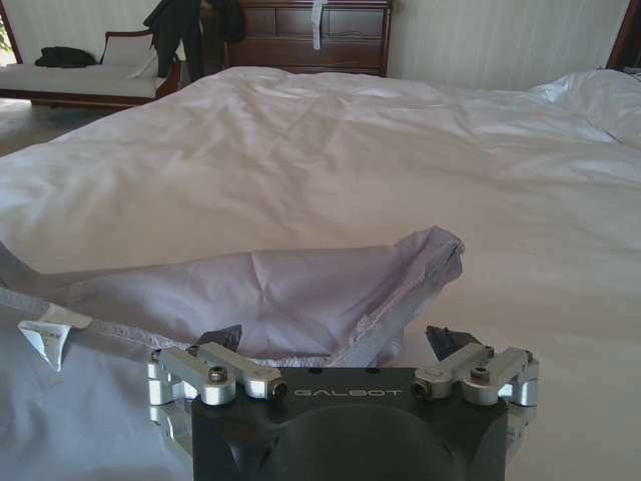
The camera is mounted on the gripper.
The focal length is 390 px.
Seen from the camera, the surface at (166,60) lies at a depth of 2606mm.
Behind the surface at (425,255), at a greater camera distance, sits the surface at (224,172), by 289mm.
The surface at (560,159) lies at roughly 602mm from the camera.
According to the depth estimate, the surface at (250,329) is 238mm from the camera.
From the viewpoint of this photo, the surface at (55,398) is 203mm away.
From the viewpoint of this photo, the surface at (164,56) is 2599mm away.
